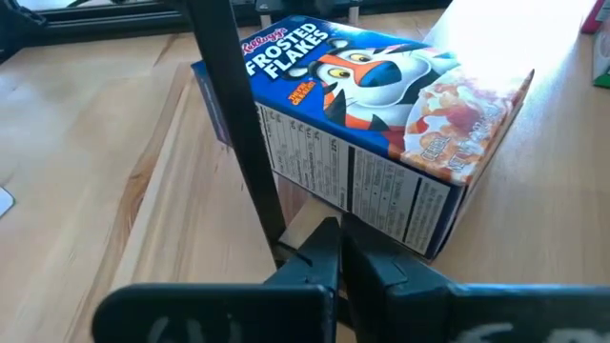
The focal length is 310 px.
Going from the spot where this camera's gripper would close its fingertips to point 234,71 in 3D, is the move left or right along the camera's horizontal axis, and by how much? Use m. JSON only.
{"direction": "left", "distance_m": 0.028}

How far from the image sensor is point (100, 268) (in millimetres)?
166

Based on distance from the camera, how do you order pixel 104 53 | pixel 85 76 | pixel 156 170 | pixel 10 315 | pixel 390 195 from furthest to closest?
pixel 104 53, pixel 85 76, pixel 156 170, pixel 10 315, pixel 390 195

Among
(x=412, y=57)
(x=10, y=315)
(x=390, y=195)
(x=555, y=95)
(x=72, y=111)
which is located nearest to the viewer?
(x=390, y=195)

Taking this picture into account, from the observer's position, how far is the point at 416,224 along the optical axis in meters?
0.096

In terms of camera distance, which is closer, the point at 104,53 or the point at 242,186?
the point at 242,186

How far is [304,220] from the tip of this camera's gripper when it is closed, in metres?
0.021

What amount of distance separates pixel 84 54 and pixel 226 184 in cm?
29.8

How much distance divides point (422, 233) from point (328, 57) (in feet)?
0.256

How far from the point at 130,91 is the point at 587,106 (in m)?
0.349

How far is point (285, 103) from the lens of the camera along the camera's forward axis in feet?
0.357

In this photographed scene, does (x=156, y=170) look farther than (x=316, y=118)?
Yes

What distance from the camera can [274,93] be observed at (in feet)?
0.371

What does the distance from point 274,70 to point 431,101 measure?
0.061 meters

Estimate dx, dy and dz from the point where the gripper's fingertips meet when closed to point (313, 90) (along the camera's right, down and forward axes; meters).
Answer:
(-0.010, -0.048, 0.003)

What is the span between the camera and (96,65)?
0.339 m

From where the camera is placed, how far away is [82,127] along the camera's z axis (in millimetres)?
259

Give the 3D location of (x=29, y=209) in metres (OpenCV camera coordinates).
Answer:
(-0.183, 0.024, 0.199)

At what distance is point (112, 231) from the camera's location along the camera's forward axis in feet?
0.600

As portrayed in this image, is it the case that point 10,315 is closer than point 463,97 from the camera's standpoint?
No

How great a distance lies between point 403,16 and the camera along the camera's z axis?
14.92 inches

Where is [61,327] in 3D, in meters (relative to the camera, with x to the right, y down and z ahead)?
(-0.118, 0.074, 0.146)

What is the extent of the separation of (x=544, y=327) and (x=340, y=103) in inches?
3.28

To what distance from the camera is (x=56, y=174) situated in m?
0.219

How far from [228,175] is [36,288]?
0.116 meters

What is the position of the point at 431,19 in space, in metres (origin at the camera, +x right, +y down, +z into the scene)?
(0.144, -0.182, 0.367)

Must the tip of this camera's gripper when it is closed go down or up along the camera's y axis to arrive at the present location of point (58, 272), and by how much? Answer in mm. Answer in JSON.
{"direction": "down", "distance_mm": 36}
